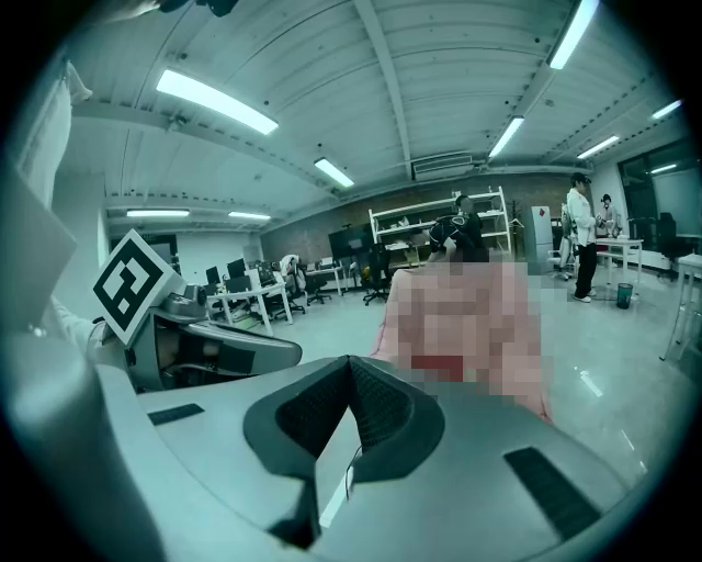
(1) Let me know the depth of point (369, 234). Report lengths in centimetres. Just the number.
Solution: 386.4
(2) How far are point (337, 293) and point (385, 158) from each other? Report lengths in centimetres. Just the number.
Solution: 335.3
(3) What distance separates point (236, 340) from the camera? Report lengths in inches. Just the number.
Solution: 3.8
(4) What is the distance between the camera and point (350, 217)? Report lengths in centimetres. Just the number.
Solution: 426.3
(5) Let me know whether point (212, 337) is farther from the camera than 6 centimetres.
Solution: Yes.
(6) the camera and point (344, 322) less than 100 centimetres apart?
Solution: No.
